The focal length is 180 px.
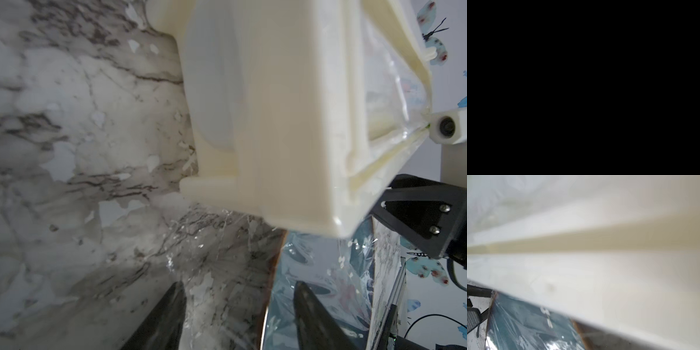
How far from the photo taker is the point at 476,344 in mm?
395

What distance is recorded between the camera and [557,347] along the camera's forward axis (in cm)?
14.8

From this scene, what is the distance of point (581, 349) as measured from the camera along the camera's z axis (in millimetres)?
131

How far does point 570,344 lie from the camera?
13.8 centimetres
